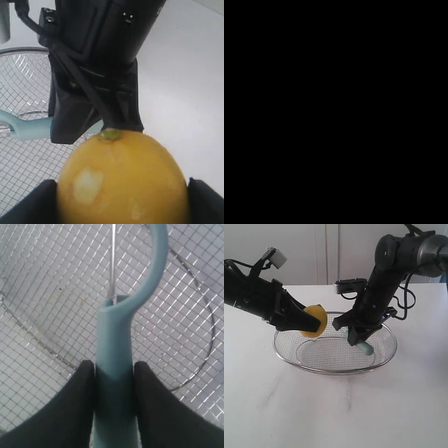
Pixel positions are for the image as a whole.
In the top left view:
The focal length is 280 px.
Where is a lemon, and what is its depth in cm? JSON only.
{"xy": [123, 199], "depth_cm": 9.1}
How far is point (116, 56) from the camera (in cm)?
17.0
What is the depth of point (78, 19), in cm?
15.1
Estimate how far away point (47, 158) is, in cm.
31.2
